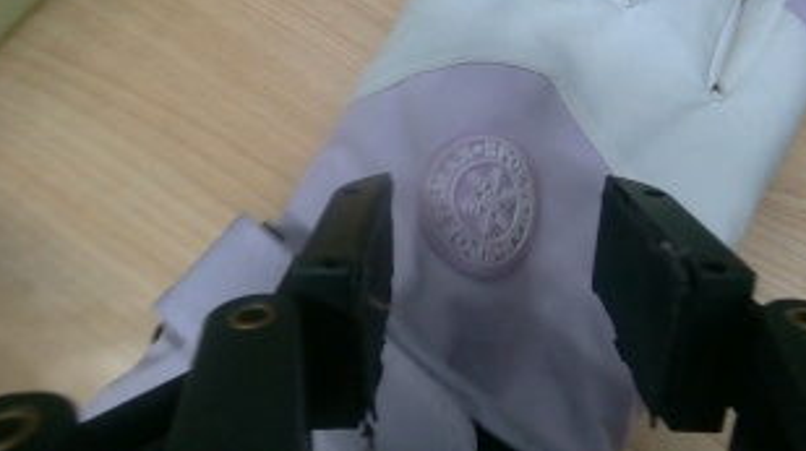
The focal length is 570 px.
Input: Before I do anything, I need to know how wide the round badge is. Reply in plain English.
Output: The width across the round badge works out to 2.2 cm.
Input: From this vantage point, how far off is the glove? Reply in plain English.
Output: The estimated depth of the glove from the camera is 12.5 cm.
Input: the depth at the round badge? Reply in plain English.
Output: In this image, the depth of the round badge is roughly 10.9 cm.
